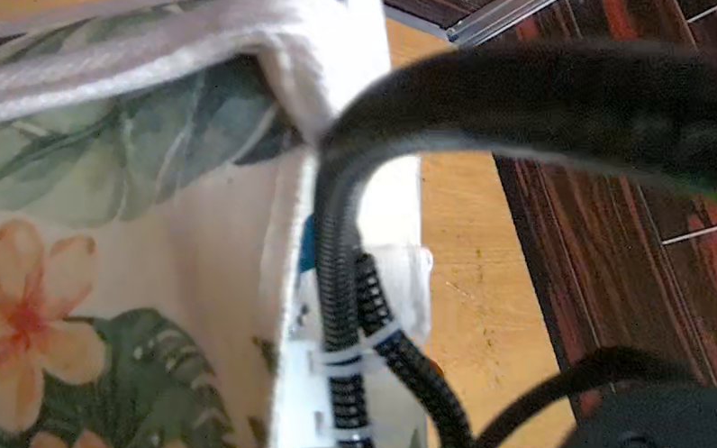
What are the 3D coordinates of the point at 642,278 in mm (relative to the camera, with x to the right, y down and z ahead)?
(332, 55, 832)

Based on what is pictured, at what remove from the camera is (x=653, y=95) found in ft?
0.19

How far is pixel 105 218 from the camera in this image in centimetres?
11.0

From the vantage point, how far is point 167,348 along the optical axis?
10.3cm

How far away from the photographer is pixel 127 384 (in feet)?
0.34

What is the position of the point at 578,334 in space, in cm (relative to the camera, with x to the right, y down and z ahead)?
(27.2, 12.8, 88.0)

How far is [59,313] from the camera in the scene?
0.11 metres

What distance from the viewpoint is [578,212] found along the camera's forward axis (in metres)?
0.87

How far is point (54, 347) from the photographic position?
0.356 ft

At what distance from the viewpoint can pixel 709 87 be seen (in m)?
0.06

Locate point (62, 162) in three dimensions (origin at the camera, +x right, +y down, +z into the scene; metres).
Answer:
(-0.060, -0.011, 0.114)

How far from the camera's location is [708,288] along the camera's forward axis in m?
0.79
